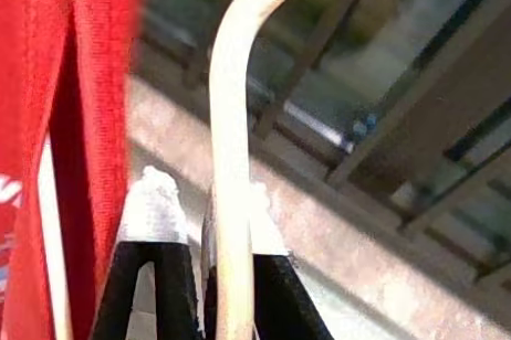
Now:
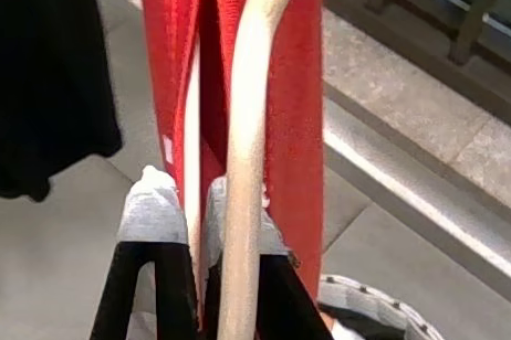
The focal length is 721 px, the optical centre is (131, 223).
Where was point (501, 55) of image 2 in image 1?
hidden
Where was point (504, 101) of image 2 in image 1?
hidden
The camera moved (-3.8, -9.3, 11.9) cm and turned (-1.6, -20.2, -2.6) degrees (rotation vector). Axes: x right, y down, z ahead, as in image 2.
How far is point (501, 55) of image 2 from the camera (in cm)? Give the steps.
Same point in image 1: hidden, so can't triangulate
Estimated depth ≈ 89.9 cm
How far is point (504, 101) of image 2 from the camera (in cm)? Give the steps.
Same point in image 1: hidden, so can't triangulate
Estimated depth ≈ 89.9 cm
